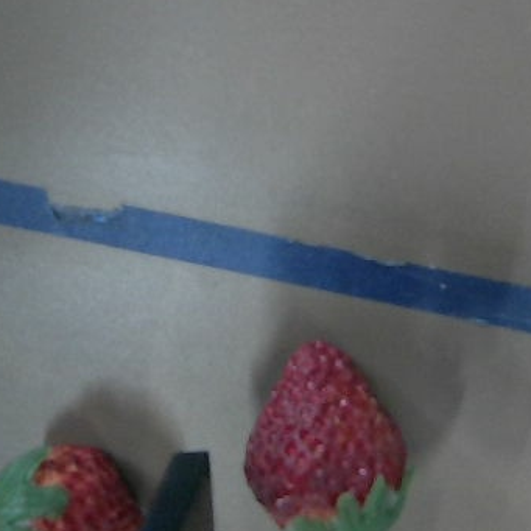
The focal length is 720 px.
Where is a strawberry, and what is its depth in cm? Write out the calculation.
Pixel: (324, 464)
Edge pixels: (255, 492), (388, 415)
Apparent size = √((388 - 255)² + (492 - 415)²) = 154 px
Actual size ≈ 2.9 cm
Depth = focal length · actual size / apparent size = 720 · 2.9 / 154 = 13.6 cm
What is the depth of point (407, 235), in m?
0.144
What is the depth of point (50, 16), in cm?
13.7
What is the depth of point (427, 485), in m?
0.162
